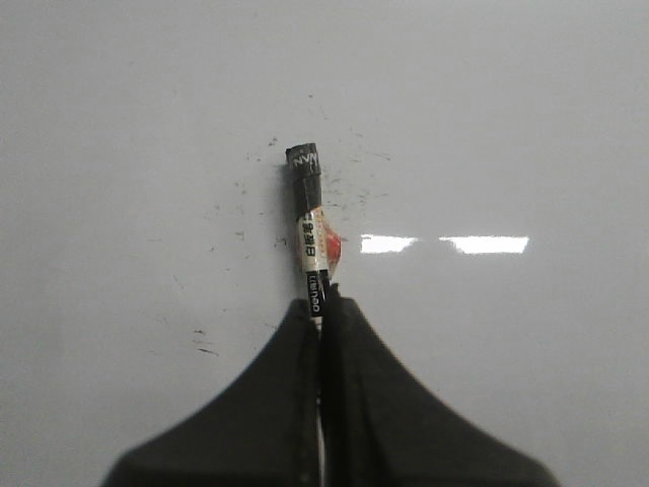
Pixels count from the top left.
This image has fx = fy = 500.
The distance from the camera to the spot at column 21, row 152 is 33.9 cm.
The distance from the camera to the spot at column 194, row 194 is 33.6 cm.
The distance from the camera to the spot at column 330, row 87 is 34.4 cm.
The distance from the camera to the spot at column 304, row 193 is 27.9 cm.
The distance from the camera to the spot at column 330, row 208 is 34.2 cm.
